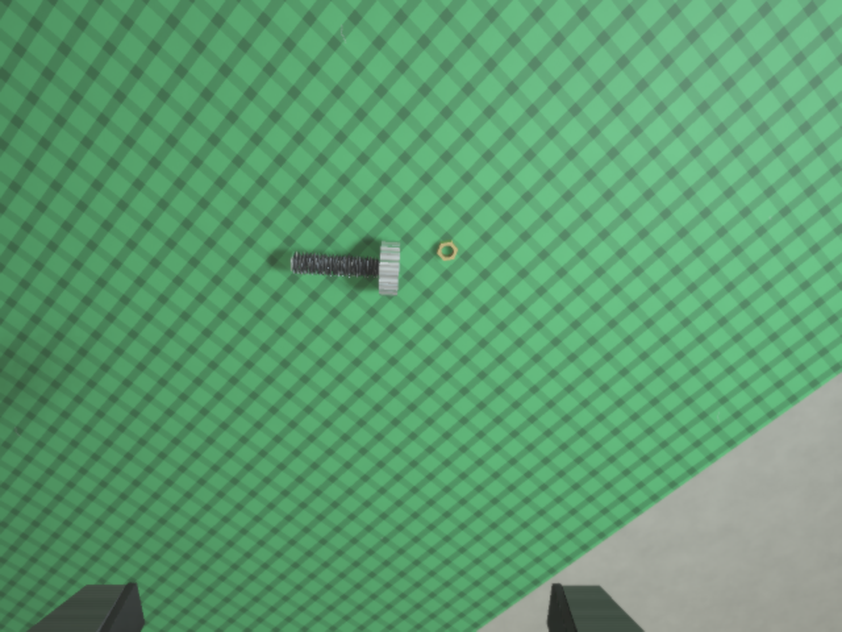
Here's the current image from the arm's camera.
Operator: How far ahead along the tool axis is the bolt located at [354, 266] from the TCP in centimeters?
Robot: 20 cm
Operator: gripper has to go left to reach point [519, 152]?
Robot: no
Operator: Determine the axial distance between the fingertips and the nut located at [447, 256]. Answer in centimeters.
Robot: 22 cm
Operator: Forward distance along the tool axis, fingertips to point [279, 285] in centimeters?
Robot: 22 cm
Operator: Which side would I find the nut located at [447, 256] on relative to my fingers, left or right?
Robot: right
Operator: Check whether point [45, 437] sits less than 50 cm away from the jaw tips.
Robot: yes
Operator: what's the forward distance to point [519, 152] from the fingertips along the approach axis
Answer in centimeters.
Robot: 22 cm
